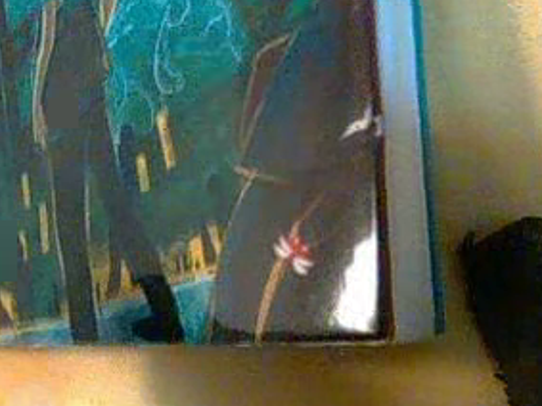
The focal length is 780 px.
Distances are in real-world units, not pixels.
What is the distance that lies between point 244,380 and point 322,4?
5.8cm

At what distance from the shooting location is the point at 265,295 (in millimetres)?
97

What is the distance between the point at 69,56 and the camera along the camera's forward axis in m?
0.123

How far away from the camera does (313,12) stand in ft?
0.316

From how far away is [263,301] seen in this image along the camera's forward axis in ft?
0.318

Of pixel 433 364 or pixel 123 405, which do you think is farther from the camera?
pixel 123 405

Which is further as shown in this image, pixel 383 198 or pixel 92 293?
pixel 92 293

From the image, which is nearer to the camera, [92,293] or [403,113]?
[403,113]

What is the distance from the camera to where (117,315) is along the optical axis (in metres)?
0.112

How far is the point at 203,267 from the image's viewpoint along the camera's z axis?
4.08 inches

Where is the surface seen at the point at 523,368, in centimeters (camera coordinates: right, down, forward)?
(2.8, 1.8, 9.0)

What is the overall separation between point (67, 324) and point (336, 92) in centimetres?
5.6

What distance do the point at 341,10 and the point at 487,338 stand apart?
1.73 inches

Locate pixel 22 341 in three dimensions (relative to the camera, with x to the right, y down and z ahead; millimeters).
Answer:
(-40, 23, 123)

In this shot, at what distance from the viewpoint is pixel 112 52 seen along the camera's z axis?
0.117 meters

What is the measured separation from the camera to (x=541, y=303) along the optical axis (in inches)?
3.45

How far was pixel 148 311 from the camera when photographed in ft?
0.357

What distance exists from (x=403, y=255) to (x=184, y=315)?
0.031 metres

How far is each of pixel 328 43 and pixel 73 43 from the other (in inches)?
1.87

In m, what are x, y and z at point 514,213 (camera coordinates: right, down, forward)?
(0.031, 0.001, 0.104)
